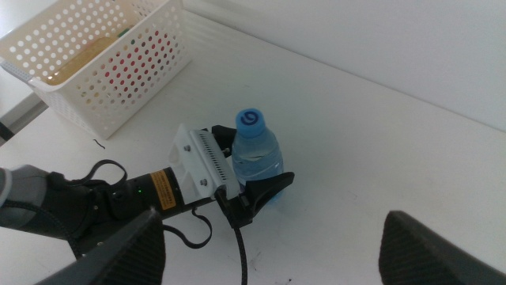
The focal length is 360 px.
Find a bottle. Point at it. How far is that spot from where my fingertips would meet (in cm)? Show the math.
Where the fingertips would meet: at (272, 237), depth ≈ 11.9 cm
Bottle: at (254, 150), depth ≈ 40.0 cm
Ahead = object depth − fingertip depth = 40.0 − 11.9 = 28.1 cm
Right of the fingertips ≈ -0.4 cm
Down from the fingertips ≈ -2.2 cm
Distance = √(ahead² + right² + down²) = √(28.1² + (-0.4)² + (-2.2)²) = 28.2 cm
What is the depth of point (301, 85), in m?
0.64
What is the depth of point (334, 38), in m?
0.63
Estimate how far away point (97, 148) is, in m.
0.60
